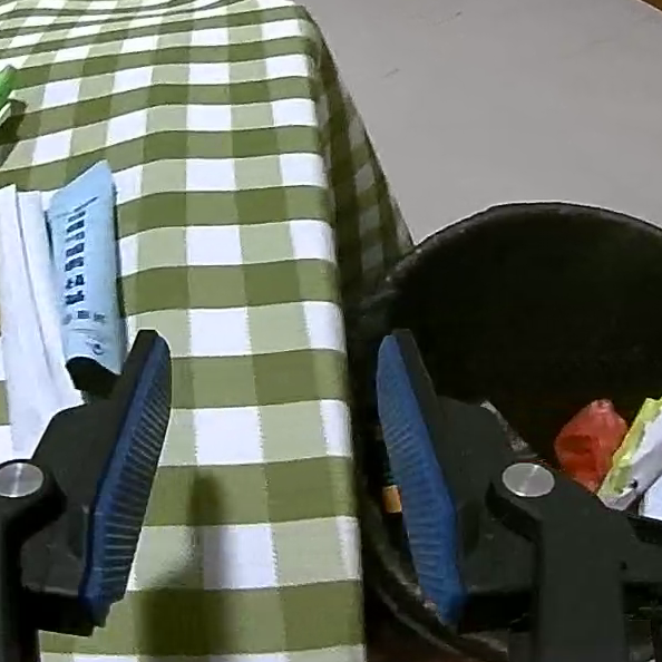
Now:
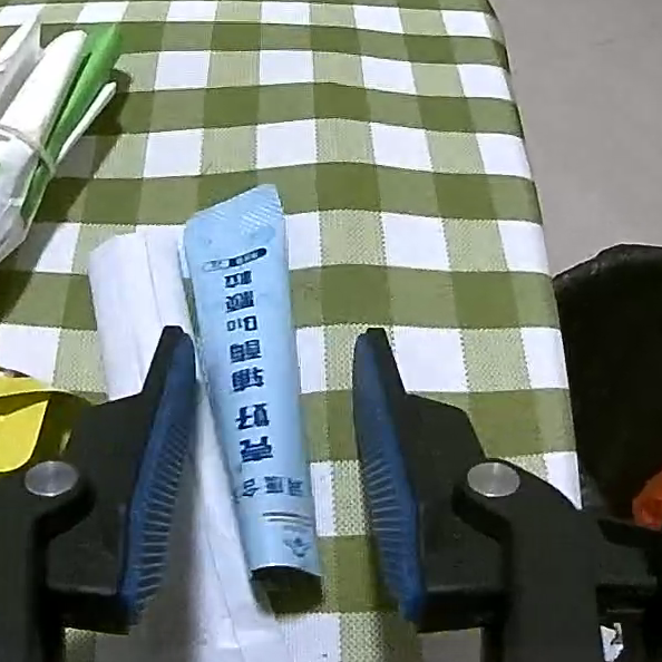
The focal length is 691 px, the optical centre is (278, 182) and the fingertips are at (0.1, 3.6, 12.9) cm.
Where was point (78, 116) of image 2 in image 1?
out of view
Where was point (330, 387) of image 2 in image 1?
[140, 269]
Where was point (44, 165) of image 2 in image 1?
out of view
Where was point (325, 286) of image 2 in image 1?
[142, 209]
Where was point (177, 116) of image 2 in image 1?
[56, 123]
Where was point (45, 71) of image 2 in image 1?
out of view
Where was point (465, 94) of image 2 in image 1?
[267, 77]
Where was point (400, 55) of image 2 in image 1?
[221, 59]
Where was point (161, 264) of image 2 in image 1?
[27, 206]
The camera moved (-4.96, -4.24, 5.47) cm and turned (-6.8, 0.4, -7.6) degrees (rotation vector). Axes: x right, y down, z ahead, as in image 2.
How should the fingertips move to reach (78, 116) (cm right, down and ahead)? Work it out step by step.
Same point in image 1: out of view, so can't triangulate
Depth ≈ 16.0 cm
Right of the camera ≈ -4.8 cm
Down from the camera ≈ -1.6 cm
Offset = (right, down, depth) - fingertips = (-4.8, -1.6, 16.0) - (0.1, 3.6, 12.9) = (-4.9, -5.2, 3.1) cm
Would the fingertips close on that exact spot? no
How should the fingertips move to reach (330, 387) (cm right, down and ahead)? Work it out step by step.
Same point in image 1: (140, 269)
Lens distortion: small
Without the rotation = (140, 269) rotated by (6.8, -0.4, 7.6) degrees = (131, 168)
Shift in y = 168 - 387 = -219 px
Pixels from centre = 168 - 182 = -14 px
Depth = (focal length × move down - pixels from centre × move ahead) / shift = (691 × (-4.24) - (-14) × 5.47) / (-219) = (-2929.84 - (-76.58)) / (-219) = -2853.26 / (-219) = 13.0 cm
Right of the camera = (x - centre x) × depth / focal length = (330 - 278) × 13.0 / 691 = 1.0 cm
Down from the camera = (y - centre y) × depth / focal length = (387 - 182) × 13.0 / 691 = 3.9 cm
Offset = (right, down, depth) - fingertips = (1.0, 3.9, 13.0) - (0.1, 3.6, 12.9) = (0.9, 0.3, 0.1) cm
Would the fingertips close on that exact spot? yes
